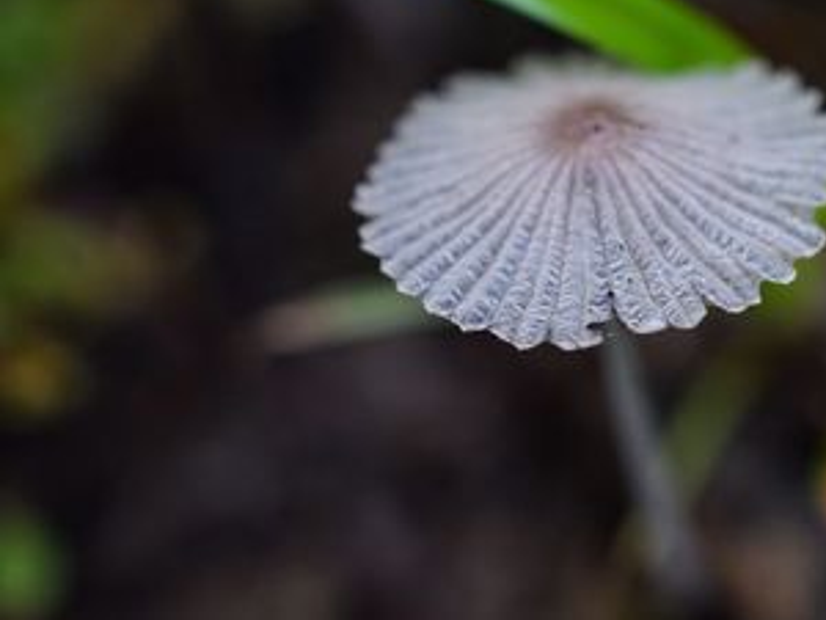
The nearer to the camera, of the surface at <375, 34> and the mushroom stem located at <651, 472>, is the mushroom stem located at <651, 472>.
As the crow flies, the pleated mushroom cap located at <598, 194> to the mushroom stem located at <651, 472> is 2.2 centimetres.
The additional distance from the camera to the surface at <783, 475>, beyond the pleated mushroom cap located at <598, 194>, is 3.1 centimetres.
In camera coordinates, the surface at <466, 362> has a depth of 13.9 centimetres.
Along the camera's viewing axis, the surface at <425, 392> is 13.8 centimetres out.
